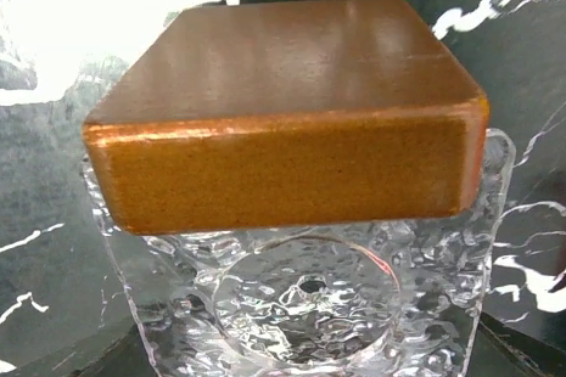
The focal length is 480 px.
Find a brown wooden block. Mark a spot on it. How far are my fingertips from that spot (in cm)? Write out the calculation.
Where the fingertips would meet: pixel (313, 303), depth ≈ 14.9 cm
Brown wooden block: pixel (302, 111), depth ≈ 6.8 cm
Ahead = object depth − fingertip depth = 6.8 − 14.9 = -8.1 cm
Right of the fingertips ≈ -0.1 cm
Down from the fingertips ≈ -3.8 cm
Straight-line distance = √(ahead² + right² + down²) = √((-8.1)² + (-0.1)² + (-3.8)²) = 8.9 cm
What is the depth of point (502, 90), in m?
0.163
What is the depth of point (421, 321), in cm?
9.8
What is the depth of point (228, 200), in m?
0.072
